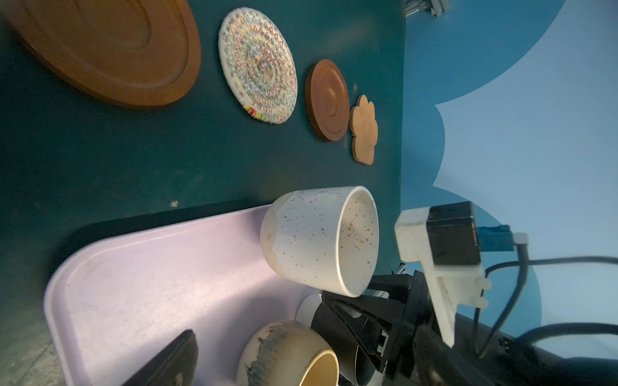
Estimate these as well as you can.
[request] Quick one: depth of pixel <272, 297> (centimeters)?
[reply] Roughly 27.6 centimeters from the viewpoint.
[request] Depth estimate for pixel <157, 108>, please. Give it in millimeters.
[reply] It's about 170 millimeters away.
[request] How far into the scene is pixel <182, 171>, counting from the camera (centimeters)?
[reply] Estimated at 18.7 centimeters.
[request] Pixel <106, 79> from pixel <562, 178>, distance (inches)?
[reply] ~30.7 inches
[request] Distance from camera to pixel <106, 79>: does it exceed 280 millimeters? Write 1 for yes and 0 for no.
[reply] 0
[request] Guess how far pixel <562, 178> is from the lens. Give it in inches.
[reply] It's about 18.9 inches away.
